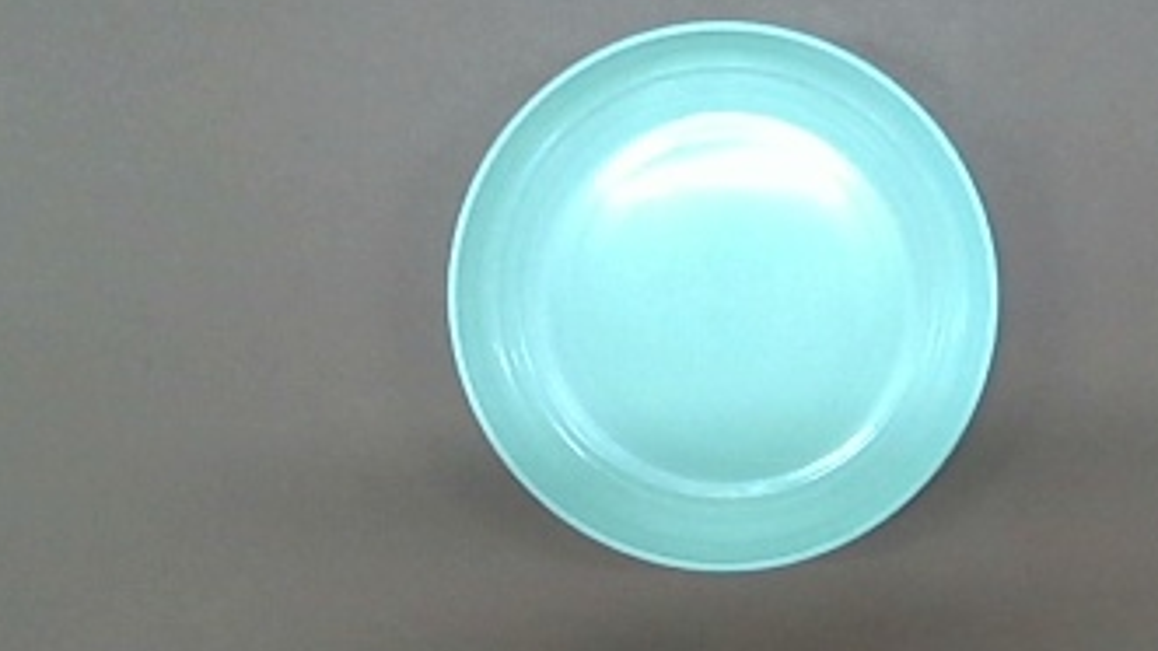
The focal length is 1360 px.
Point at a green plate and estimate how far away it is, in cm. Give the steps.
Location: (725, 292)
Edges: (724, 22), (724, 572)
Size in pixels = 572 − 22 = 550 px
Physical size ≈ 19.8 cm
Distance = focal length × physical size ÷ size in pixels = 1360 × 19.8 ÷ 550 = 49.0 cm
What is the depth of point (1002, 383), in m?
0.517
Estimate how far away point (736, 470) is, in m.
0.513
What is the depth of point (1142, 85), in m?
0.504
